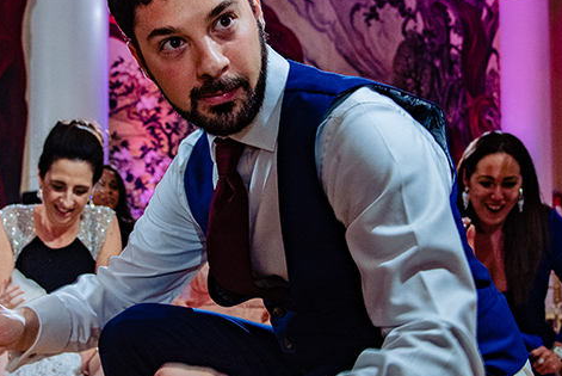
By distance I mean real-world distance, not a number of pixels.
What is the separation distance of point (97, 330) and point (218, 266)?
0.30 meters

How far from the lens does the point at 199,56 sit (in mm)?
1194

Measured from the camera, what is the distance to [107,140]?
550 centimetres

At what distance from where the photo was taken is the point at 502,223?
10.0ft

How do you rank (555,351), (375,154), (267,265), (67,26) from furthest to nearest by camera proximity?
(67,26), (555,351), (267,265), (375,154)

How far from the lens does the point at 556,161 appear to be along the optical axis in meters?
8.38

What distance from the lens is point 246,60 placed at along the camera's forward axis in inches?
47.8

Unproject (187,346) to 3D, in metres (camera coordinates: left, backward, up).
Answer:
(0.14, -1.33, -0.24)

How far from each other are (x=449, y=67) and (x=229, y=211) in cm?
663

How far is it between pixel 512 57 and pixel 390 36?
124 cm

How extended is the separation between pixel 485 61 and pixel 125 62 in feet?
11.4

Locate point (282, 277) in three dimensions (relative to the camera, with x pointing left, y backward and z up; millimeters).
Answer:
(-1, -1287, -128)

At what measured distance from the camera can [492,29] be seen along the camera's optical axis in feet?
26.1

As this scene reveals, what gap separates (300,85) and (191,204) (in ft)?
1.03

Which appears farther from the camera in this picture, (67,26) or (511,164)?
(67,26)

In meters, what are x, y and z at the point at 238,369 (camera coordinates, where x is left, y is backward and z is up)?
(0.07, -1.35, -0.27)

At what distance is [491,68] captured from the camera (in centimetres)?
793

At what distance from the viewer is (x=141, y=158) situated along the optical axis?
583 centimetres

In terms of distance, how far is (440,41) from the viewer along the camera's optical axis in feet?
24.9

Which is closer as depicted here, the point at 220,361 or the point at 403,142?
the point at 403,142

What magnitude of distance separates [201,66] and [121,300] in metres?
0.51

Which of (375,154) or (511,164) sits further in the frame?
(511,164)

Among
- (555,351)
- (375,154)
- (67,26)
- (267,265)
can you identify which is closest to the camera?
(375,154)
